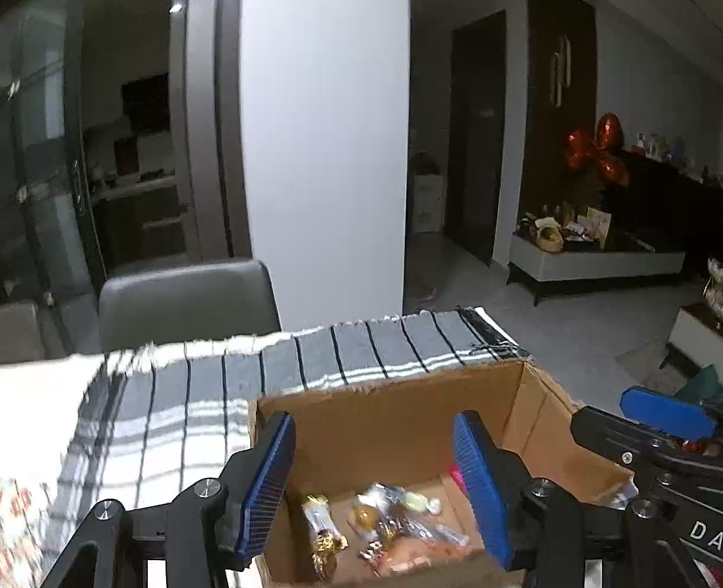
Input: Find the distance between the spot at pixel <312, 530> and the camera. Use cm.
Output: About 28 centimeters
Input: How far back from the lens is the spot at pixel <515, 162>, in cm?
Output: About 225 centimeters
Input: Please tell me the depth of the spot at pixel <466, 35> as seen from the camera. Use cm.
Output: About 250 centimeters
Input: Roughly how far is the spot at pixel <515, 162> from the spot at pixel <547, 57> in the actual scene, in cm?
Output: About 82 centimeters
Input: Say the depth of the spot at pixel <491, 134>. Use cm.
Output: About 250 centimeters
Input: What's the depth to the spot at pixel <547, 57>, in cm?
Output: About 181 centimeters
Input: Kindly provide the distance between the spot at pixel <312, 530> and the spot at pixel <466, 35>. Use cm.
Output: About 348 centimeters
Input: When you look at this photo, can you tell me which of the two, the spot at pixel <177, 233> or the spot at pixel <567, 275>, is positioned farther away from the camera that took it?
Output: The spot at pixel <177, 233>
